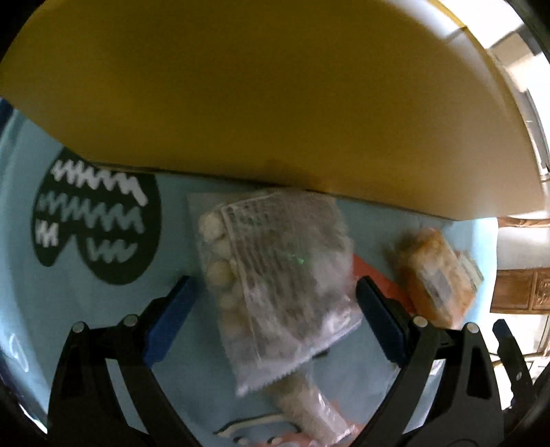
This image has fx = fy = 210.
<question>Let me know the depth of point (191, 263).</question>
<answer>about 4.6 inches</answer>
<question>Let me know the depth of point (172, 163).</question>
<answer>about 3.7 inches</answer>
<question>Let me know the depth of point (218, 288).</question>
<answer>about 3.7 inches</answer>
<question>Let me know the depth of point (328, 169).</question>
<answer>about 3.3 inches</answer>
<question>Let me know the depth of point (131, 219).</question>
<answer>about 4.4 inches</answer>
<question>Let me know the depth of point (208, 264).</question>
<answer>about 4.0 inches</answer>
